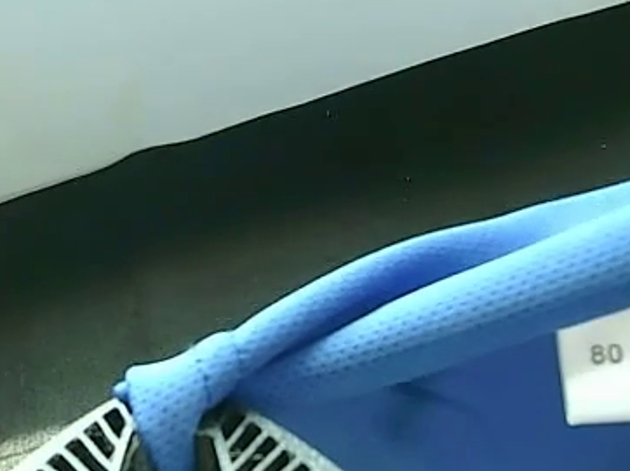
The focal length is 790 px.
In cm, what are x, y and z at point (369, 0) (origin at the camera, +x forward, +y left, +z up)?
(49.6, -3.2, 14.1)

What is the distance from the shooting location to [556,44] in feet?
1.953

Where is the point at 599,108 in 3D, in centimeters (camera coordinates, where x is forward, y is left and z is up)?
(56.6, -19.1, 8.5)

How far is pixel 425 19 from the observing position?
514 mm

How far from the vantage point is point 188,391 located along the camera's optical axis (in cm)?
12.2

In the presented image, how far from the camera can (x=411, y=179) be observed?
22.25 inches

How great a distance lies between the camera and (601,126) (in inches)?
22.01

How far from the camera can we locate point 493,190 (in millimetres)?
548

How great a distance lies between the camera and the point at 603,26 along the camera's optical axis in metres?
0.591

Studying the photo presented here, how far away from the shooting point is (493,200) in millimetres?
543

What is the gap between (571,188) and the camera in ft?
1.767
